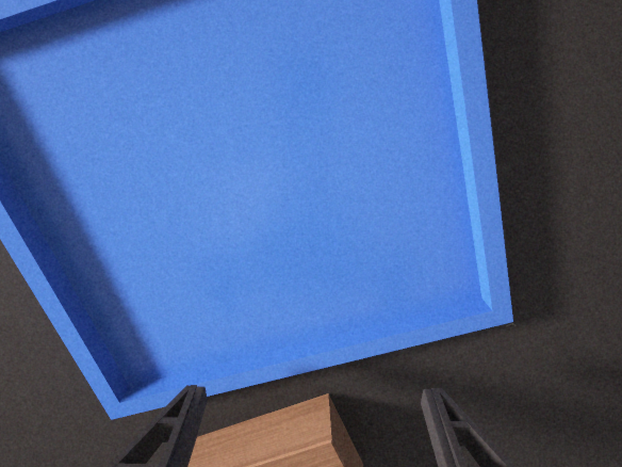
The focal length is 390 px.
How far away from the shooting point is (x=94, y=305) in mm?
126

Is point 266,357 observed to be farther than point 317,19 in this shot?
Yes

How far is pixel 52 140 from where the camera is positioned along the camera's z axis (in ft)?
0.354

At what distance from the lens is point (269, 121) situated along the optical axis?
107 mm

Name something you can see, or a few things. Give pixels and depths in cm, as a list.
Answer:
- block (279, 455): 12.6 cm
- tray (239, 174): 11.2 cm

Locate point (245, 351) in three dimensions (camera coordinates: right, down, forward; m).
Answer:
(-0.022, 0.040, 0.133)

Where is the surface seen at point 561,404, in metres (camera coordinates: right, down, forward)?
(0.095, 0.065, 0.146)

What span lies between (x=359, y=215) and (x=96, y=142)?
7.7cm

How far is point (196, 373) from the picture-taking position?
0.435ft

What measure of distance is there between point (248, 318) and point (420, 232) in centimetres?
6.1

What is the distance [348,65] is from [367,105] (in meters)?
0.011

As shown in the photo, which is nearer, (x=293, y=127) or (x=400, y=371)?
(x=293, y=127)

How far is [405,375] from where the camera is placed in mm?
141

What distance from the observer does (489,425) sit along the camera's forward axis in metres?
0.150

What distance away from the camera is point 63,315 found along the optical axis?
0.118m

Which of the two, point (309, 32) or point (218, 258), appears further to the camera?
point (218, 258)

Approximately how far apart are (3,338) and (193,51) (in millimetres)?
116

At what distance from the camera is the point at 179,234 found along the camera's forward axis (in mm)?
118
